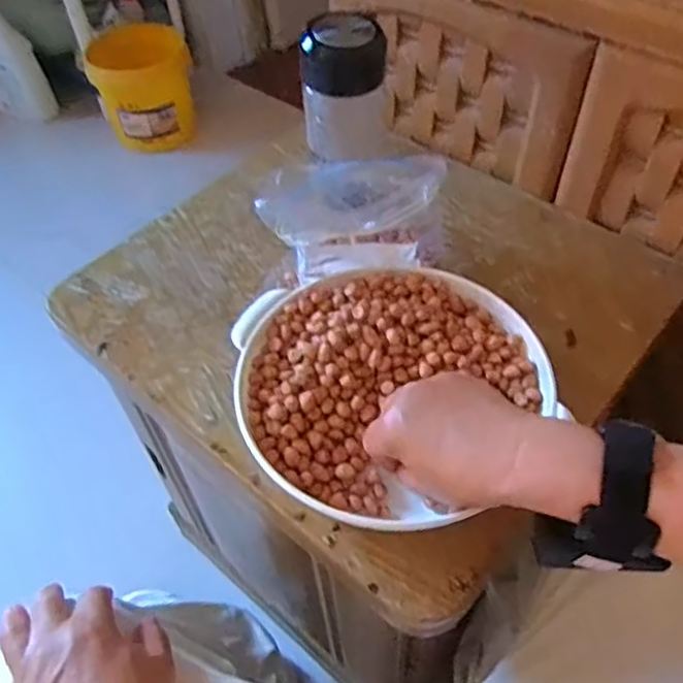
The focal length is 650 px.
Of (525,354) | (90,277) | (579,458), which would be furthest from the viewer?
(90,277)

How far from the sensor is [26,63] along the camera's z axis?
5.543ft

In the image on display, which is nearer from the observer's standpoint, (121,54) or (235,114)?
(121,54)

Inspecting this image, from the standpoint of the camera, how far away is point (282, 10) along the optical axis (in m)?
1.916

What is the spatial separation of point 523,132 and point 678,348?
28.3 centimetres

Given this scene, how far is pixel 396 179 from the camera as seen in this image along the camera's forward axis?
0.492m

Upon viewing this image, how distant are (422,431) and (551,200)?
1.179 feet

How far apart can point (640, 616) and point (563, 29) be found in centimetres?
44.1

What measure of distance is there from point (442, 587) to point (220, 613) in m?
0.432

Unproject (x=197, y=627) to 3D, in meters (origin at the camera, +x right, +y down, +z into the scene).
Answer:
(-0.148, 0.294, 0.669)

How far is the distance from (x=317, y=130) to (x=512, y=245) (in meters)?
0.209

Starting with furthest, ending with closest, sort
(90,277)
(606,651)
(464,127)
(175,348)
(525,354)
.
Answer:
(464,127)
(90,277)
(175,348)
(525,354)
(606,651)

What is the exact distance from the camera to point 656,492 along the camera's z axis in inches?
12.16

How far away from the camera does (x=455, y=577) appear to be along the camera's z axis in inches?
16.05

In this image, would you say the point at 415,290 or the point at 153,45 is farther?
the point at 153,45

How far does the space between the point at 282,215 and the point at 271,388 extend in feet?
0.440

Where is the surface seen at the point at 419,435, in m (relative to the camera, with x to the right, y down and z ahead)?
(0.045, 0.054, 0.373)

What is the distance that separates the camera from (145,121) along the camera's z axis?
160.0 cm

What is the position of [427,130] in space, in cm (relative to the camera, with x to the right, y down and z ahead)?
(9.2, -22.6, 69.8)

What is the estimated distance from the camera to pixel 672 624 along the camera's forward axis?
1.400 ft

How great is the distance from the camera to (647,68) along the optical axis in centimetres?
49.9

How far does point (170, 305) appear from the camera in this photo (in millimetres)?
567

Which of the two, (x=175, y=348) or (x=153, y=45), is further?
(x=153, y=45)
